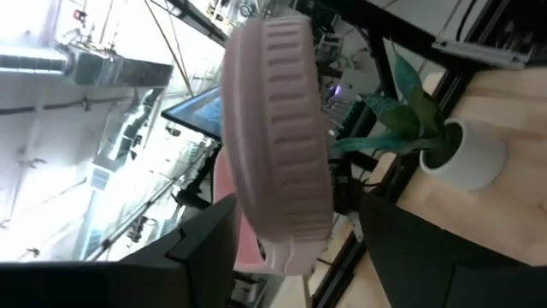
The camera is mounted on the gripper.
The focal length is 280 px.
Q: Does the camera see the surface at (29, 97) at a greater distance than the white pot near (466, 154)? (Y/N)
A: Y
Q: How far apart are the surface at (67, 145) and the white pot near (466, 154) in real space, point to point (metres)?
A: 3.70 m
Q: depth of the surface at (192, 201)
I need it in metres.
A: 1.10 m
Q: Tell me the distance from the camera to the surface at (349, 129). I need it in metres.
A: 0.91 m
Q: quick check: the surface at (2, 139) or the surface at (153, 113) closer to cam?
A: The surface at (2, 139)
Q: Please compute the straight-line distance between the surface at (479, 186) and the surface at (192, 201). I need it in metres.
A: 0.94 m
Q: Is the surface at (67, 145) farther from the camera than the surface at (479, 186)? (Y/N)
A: Y
